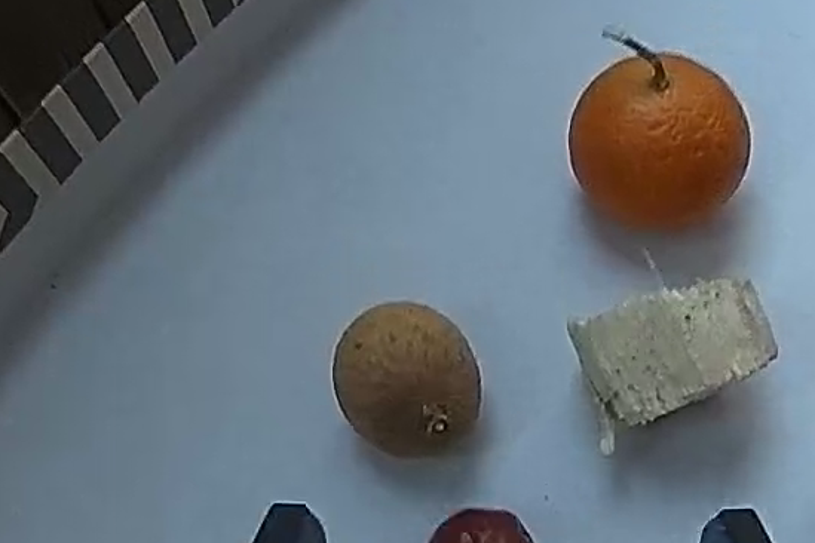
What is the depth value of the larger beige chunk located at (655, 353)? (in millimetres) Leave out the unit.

138

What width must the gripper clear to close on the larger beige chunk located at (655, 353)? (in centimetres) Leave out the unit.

1.8

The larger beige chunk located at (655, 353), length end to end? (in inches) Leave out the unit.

1.2

